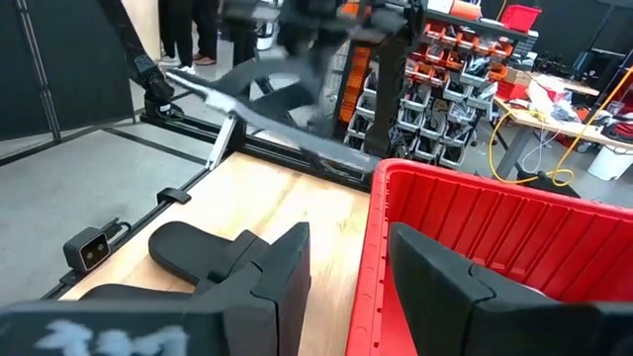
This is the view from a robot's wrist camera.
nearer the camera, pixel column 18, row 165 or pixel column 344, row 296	pixel column 344, row 296
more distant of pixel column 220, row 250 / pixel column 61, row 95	pixel column 61, row 95
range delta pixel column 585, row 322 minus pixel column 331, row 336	-40.6 cm
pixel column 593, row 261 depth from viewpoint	47.8 cm
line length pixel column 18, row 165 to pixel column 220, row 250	206.3 cm
